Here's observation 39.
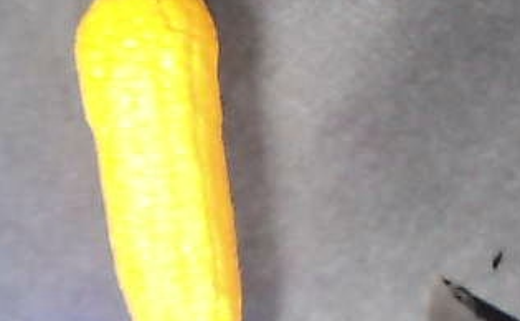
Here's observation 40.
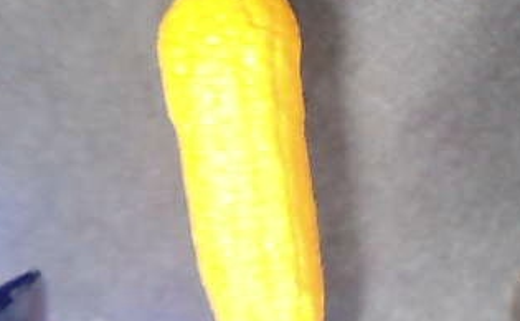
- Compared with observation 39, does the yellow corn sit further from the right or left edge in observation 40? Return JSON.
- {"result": "left"}
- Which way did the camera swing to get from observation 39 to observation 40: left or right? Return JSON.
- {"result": "left"}
